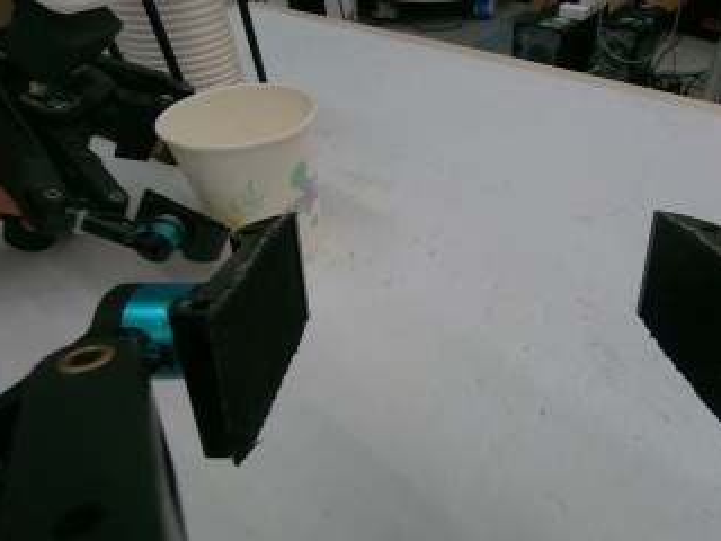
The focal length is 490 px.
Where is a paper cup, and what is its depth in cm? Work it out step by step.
Location: (248, 158)
Edges: (177, 158), (317, 153)
Size in pixels = sqrt((317 - 177)**2 + (158 - 153)**2) = 140 px
Real size ~ 6.1 cm
Depth = focal length * real size / size in pixels = 490 * 6.1 / 140 = 21.4 cm
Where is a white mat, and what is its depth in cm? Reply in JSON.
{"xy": [499, 226], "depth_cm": 29.4}
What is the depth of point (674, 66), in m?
1.989
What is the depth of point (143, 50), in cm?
31.8
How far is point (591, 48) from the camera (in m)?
1.634
